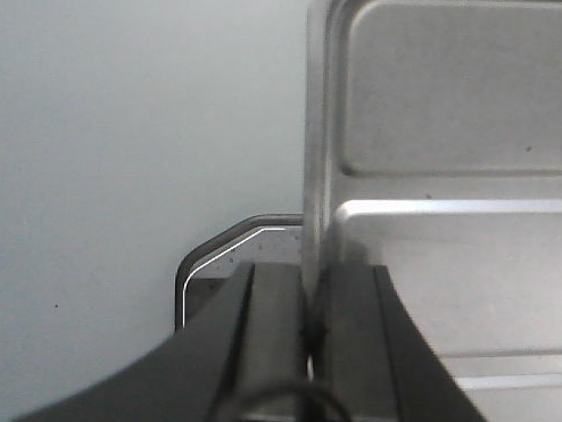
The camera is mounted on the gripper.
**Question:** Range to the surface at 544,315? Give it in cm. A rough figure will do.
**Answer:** 14 cm from the camera.

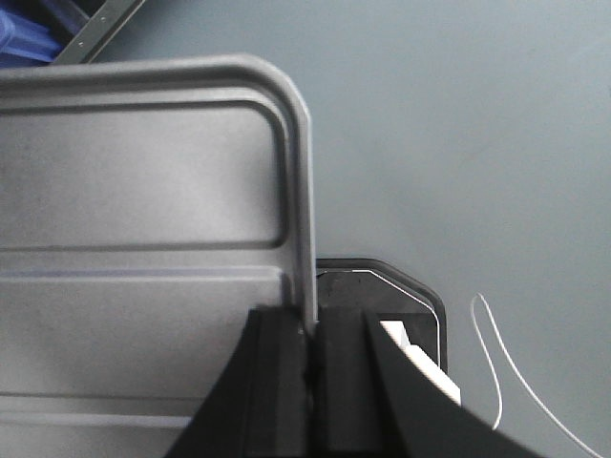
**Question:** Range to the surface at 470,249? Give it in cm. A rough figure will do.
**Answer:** 99 cm from the camera.

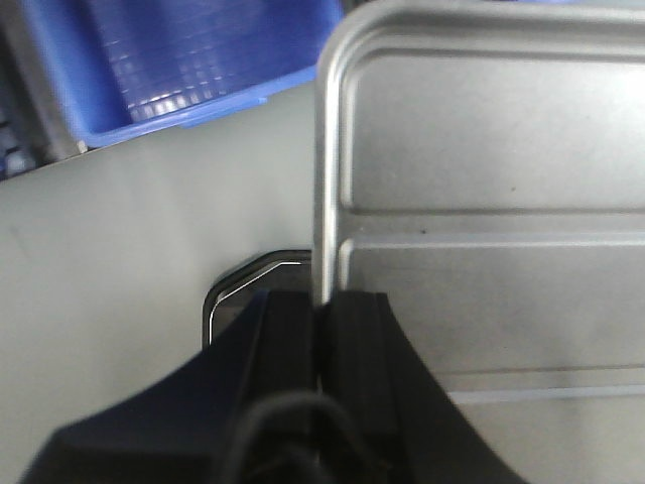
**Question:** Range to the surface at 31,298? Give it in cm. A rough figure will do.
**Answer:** 90 cm from the camera.

